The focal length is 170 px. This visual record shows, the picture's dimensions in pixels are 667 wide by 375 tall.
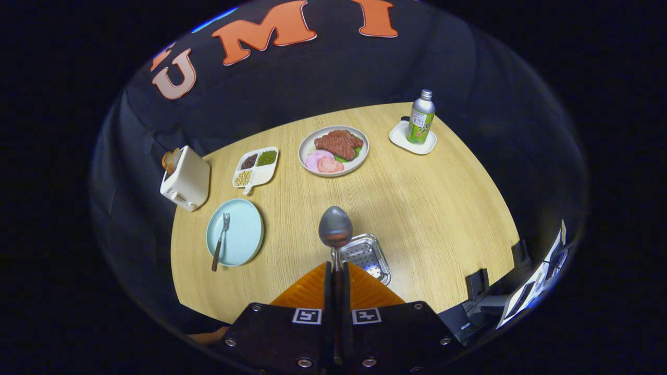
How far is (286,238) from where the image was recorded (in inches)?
14.66

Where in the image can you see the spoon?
[336, 227]

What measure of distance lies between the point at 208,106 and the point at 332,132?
622mm

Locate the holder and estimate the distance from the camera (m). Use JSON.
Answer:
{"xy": [365, 257], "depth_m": 0.309}

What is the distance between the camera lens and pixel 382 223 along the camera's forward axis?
35.5 cm

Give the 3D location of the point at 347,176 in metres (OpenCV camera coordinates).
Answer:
(0.023, -0.053, 0.436)

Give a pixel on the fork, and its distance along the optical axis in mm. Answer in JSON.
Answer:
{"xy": [221, 240], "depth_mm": 361}

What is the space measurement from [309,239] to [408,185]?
0.28m

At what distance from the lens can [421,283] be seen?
27.0cm

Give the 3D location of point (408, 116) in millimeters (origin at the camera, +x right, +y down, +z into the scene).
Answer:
(262, -334, 539)

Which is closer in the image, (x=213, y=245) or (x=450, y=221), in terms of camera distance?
(x=450, y=221)

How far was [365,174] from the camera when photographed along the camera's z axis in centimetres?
43.0

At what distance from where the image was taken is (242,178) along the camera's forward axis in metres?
0.48

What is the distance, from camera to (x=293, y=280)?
0.32 m

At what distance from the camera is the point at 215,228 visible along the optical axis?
39.7 cm

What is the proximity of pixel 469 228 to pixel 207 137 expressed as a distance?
1179 mm

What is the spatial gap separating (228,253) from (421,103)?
0.66 metres

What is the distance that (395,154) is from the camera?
0.45 m

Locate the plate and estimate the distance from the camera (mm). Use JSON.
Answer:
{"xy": [241, 232], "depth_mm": 389}

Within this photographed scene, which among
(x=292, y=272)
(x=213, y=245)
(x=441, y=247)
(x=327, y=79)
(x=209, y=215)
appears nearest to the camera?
(x=441, y=247)

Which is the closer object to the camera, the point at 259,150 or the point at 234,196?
the point at 234,196
